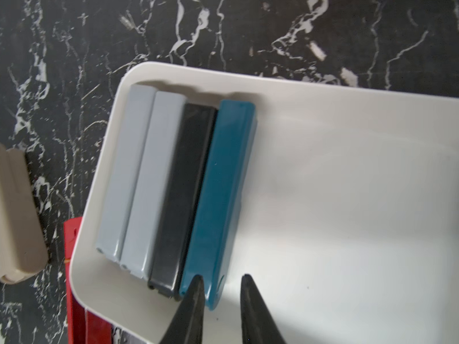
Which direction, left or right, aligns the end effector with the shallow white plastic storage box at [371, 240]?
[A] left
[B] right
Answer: [B] right
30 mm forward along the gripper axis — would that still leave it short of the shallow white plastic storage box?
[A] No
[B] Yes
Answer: [B] Yes
